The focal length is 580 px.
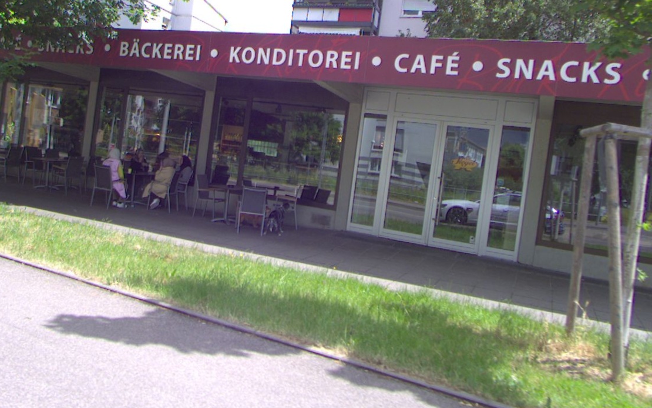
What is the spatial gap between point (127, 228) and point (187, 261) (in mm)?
2829

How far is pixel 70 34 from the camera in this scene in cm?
1031

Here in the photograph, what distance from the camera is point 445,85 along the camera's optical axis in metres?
9.19

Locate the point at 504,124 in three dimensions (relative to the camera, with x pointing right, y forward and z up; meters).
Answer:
(3.37, 11.56, 1.48)

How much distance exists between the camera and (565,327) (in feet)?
22.8

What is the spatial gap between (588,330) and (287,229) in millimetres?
6797

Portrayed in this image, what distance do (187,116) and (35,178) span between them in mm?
5432

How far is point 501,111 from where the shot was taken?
11.6m

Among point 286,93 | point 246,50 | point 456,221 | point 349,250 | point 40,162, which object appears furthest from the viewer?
point 456,221

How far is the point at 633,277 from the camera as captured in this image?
5.23 meters

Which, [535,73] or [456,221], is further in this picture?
[456,221]

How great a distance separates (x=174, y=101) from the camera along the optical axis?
18.2 m

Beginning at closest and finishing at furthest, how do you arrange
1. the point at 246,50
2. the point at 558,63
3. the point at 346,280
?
the point at 346,280
the point at 558,63
the point at 246,50

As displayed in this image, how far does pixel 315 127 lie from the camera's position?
17.6 m

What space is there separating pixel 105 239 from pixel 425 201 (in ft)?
23.1

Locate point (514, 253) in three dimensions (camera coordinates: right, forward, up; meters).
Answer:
(3.50, 11.59, -0.88)

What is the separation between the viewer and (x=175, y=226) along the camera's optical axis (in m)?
11.0

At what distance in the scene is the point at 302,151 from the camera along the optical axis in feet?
62.9

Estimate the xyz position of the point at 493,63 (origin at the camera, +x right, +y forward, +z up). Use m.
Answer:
(2.46, 8.93, 2.03)

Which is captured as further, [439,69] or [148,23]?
[148,23]

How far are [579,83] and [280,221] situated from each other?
227 inches

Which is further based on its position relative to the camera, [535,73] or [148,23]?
[148,23]

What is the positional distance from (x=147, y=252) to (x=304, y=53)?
422 cm
